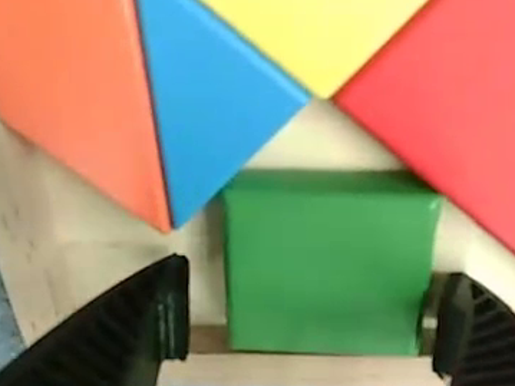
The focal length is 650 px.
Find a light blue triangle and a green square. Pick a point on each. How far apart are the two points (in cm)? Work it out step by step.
Light blue triangle: pixel (208, 93), depth ≈ 9.5 cm
Green square: pixel (329, 259), depth ≈ 10.7 cm
Difference in the image plane ≈ 3.3 cm
Depth difference = 10.7 - 9.5 = 1.2 cm
Straight-line distance = √(difference in the image plane² + depth difference²) = √(3.3² + 1.2²) = 3.5 cm
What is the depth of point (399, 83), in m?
0.09
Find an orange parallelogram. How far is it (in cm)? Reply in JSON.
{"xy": [49, 36], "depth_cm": 9.4}
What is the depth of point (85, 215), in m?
0.12
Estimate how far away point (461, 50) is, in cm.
8.8
